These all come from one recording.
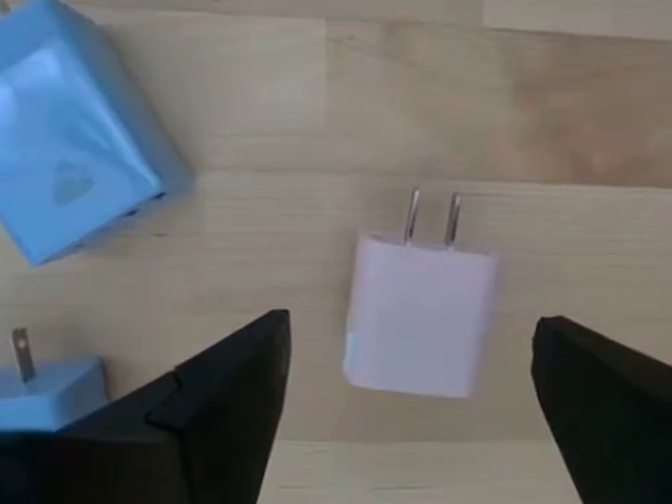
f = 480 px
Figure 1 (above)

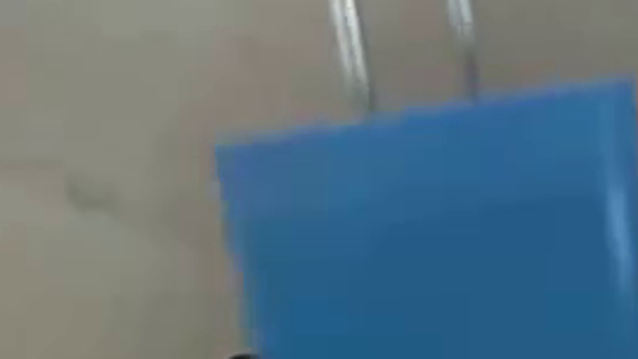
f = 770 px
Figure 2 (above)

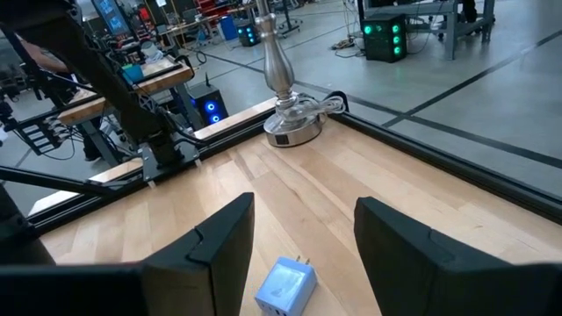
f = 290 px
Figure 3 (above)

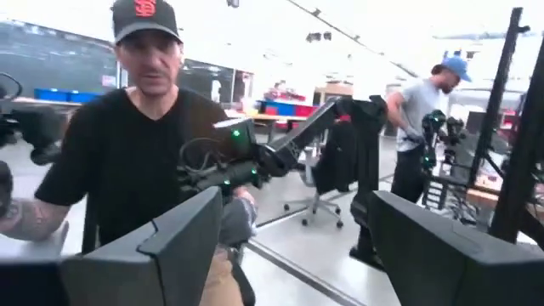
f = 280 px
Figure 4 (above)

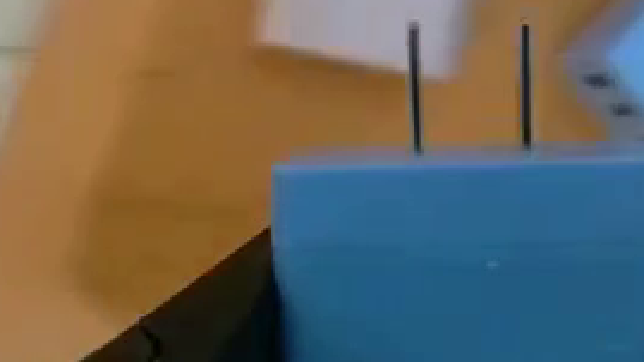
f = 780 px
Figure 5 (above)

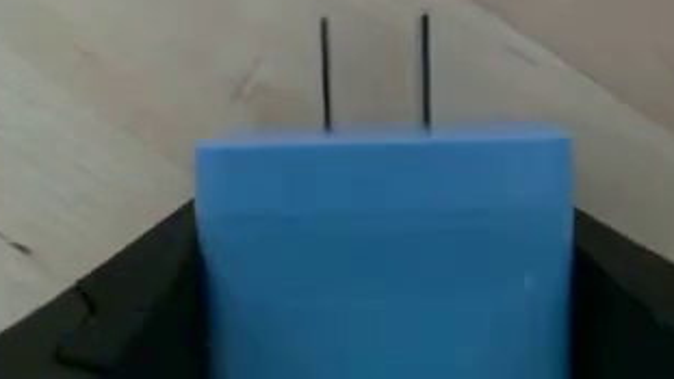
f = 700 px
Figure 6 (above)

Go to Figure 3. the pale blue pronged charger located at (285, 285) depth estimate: 29.7 centimetres.
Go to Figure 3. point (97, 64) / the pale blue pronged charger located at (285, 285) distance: 42.0 centimetres.
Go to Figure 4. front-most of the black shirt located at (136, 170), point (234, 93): The black shirt located at (136, 170).
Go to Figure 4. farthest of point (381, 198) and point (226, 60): Point (226, 60).
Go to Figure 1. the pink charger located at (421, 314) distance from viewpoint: 13.8 centimetres.
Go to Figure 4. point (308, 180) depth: 268.3 centimetres.
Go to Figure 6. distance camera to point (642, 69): 9.8 centimetres.
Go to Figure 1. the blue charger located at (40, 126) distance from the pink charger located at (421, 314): 11.3 centimetres.
